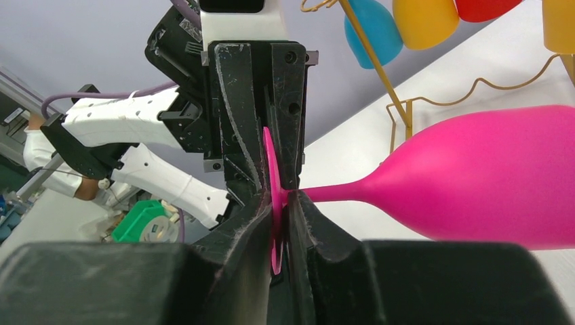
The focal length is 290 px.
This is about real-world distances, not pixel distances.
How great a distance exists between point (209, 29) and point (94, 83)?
2.011 ft

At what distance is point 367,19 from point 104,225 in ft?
8.850

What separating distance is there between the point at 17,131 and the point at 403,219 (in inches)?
114.46

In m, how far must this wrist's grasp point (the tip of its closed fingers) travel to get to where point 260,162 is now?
0.030

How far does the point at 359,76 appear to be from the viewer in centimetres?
74.4

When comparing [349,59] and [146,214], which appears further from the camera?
[146,214]

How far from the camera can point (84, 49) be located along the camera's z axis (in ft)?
2.005

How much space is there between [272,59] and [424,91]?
1.853 ft

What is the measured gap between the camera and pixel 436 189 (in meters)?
0.139

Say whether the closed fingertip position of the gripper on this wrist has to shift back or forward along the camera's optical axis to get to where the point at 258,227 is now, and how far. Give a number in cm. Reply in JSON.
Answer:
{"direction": "back", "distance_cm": 5.1}

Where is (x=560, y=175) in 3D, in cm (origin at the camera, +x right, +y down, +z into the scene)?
(12.0, 0.6, 12.6)

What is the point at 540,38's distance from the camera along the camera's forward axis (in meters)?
0.543

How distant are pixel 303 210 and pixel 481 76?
62.5cm

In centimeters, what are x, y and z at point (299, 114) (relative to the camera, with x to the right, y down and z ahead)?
(0.9, -2.9, 18.3)

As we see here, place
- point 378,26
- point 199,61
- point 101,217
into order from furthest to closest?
point 101,217 → point 378,26 → point 199,61

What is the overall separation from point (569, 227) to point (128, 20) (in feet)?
2.346

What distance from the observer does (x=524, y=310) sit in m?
0.030

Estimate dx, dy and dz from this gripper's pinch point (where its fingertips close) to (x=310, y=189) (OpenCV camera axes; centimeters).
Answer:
(1.6, -0.3, 0.7)

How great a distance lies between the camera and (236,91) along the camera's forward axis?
0.177 m

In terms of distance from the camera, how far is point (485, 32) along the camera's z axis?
0.644 meters

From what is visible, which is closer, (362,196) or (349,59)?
(362,196)

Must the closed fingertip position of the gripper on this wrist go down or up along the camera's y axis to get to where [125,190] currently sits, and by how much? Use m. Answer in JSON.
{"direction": "down", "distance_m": 0.122}

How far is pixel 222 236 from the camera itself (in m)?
0.085

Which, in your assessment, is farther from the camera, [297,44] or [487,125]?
[297,44]

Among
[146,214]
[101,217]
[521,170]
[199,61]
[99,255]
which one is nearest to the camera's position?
[99,255]

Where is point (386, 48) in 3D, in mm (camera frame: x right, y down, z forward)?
(163, -181, 468)

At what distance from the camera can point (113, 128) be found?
1.215ft
